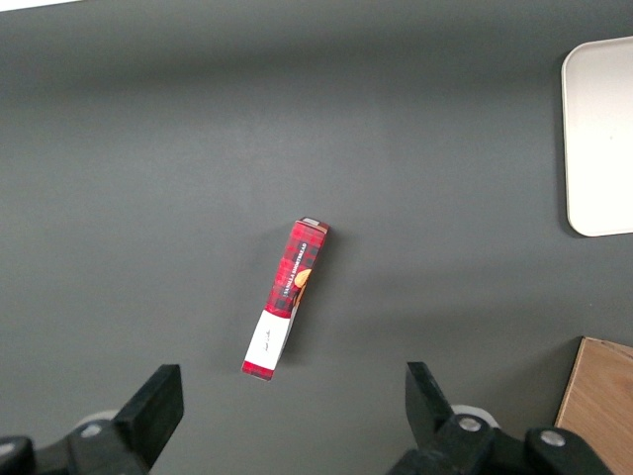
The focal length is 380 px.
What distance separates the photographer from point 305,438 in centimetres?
60.7

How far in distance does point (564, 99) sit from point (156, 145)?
1.932 ft

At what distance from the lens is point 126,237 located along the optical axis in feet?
1.908

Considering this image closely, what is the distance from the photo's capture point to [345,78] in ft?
1.790

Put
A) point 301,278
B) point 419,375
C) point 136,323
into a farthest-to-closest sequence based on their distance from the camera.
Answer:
1. point 136,323
2. point 301,278
3. point 419,375

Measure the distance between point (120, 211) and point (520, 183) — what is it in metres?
0.595

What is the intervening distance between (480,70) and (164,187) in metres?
0.486

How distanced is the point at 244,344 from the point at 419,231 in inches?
12.60

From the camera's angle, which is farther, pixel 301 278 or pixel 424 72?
pixel 424 72

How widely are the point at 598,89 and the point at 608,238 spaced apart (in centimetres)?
21.3

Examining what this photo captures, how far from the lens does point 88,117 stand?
56.5 cm

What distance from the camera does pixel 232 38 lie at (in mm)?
546

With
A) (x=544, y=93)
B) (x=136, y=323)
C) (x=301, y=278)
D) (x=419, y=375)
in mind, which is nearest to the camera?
(x=419, y=375)

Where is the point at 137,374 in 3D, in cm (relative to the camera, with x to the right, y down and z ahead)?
(-29.0, 21.1, 61.1)

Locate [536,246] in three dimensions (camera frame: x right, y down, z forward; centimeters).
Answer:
(32.0, 0.6, 56.2)

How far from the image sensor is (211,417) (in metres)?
0.609

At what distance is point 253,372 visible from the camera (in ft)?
1.678

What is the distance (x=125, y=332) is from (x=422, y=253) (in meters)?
0.476

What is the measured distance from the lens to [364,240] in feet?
1.868

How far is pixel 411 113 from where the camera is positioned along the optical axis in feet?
1.794

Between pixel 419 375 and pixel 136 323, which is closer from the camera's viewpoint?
pixel 419 375

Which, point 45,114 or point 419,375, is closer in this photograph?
point 419,375

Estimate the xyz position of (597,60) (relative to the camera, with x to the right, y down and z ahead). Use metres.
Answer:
(0.388, -0.253, 0.532)
